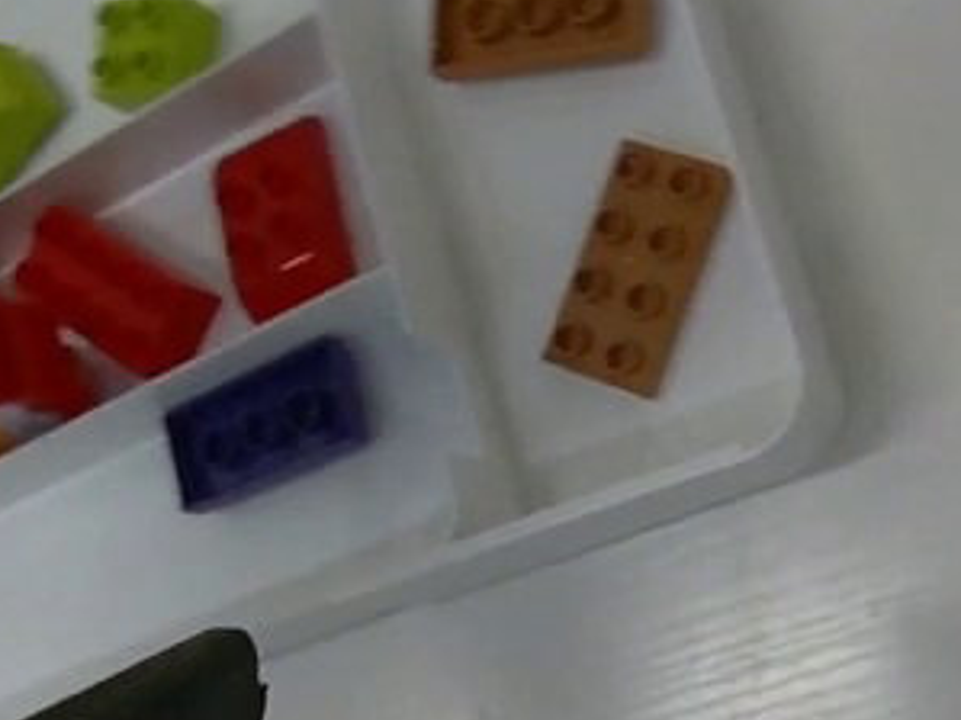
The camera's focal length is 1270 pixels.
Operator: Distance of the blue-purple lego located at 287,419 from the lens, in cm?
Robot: ~36.2 centimeters.
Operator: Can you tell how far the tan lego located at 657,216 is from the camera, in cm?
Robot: ~33.1 centimeters.
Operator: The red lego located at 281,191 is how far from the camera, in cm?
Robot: ~36.6 centimeters.
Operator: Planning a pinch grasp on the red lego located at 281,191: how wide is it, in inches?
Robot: ~1.4 inches.
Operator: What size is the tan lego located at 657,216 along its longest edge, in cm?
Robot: ~6.2 centimeters.
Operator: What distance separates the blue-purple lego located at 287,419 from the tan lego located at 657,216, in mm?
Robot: ~122 millimeters.
